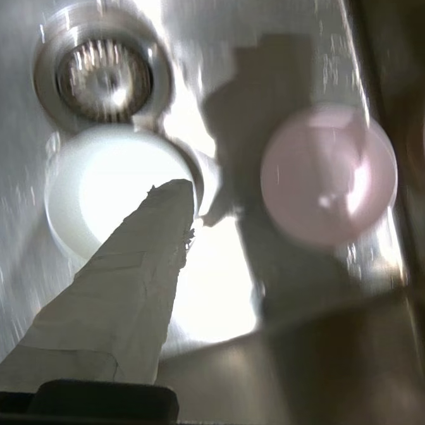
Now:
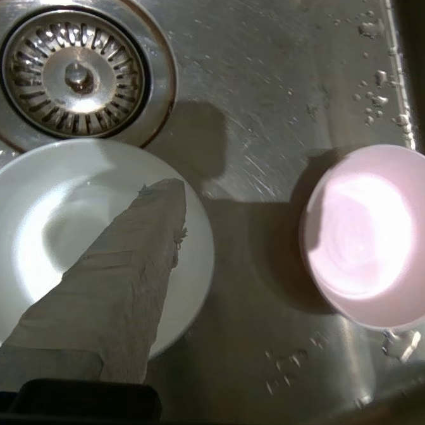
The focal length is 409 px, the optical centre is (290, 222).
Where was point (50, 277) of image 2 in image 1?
[103, 217]
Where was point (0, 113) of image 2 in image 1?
[61, 110]
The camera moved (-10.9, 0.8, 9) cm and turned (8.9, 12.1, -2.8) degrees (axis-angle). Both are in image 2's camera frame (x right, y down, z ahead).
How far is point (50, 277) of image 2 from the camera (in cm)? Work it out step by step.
Same point in image 1: (103, 217)
Lens distortion: small
Without the rotation = (103, 217) rotated by (-8.9, -12.1, 2.8) degrees = (-18, 272)
Parallax in x = -18 - 50 = -68 px
Pixels from centre = -18 - 290 = -308 px
Depth = (focal length * move right - pixels from centre * move ahead) / parallax = (409 * (-10.9) - (-308) * 9) / (-68) = (-4458.1 - (-2772)) / (-68) = -1686.1 / (-68) = 24.8 cm
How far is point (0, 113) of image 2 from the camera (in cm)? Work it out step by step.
Same point in image 1: (61, 110)
Lens distortion: small
Without the rotation = (61, 110) rotated by (-8.9, -12.1, 2.8) degrees = (-53, 150)
Parallax in x = -53 - 0 = -53 px
Pixels from centre = -53 - 290 = -343 px
Depth = (focal length * move right - pixels from centre * move ahead) / parallax = (409 * (-10.9) - (-343) * 9) / (-53) = (-4458.1 - (-3087)) / (-53) = -1371.1 / (-53) = 25.9 cm
